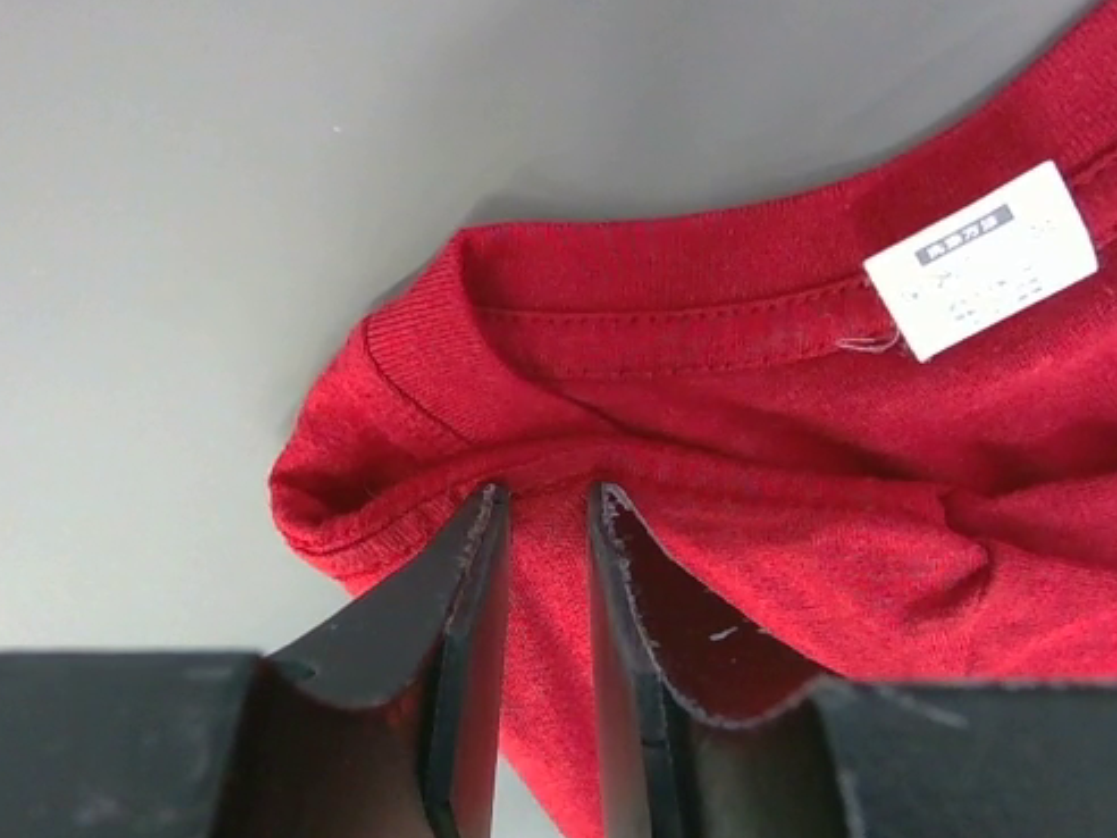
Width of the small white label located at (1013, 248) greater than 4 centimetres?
no
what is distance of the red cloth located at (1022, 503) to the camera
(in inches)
approximately 5.5 inches
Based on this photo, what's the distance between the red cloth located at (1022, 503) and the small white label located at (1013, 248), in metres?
approximately 0.042 metres
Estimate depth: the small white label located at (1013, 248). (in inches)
approximately 4.8 inches
